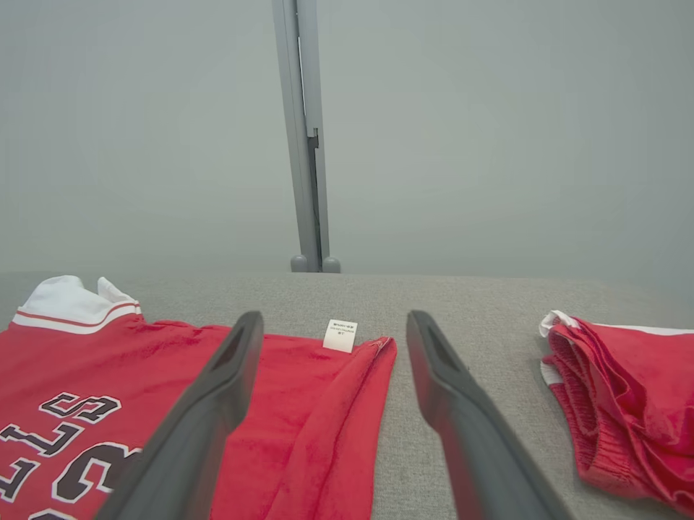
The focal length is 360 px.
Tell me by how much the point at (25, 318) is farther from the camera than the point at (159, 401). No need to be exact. 3 inches
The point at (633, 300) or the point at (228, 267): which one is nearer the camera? the point at (633, 300)
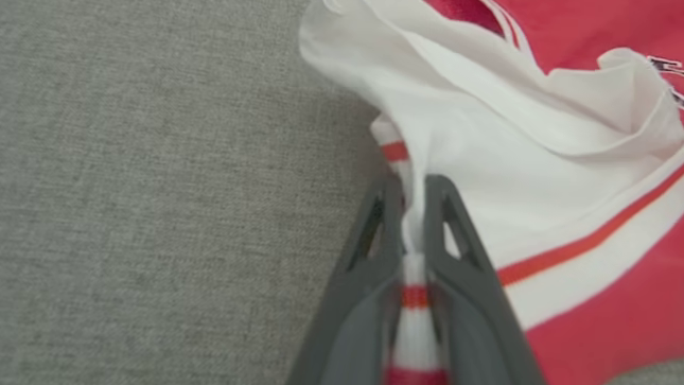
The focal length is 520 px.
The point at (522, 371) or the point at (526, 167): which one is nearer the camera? the point at (522, 371)
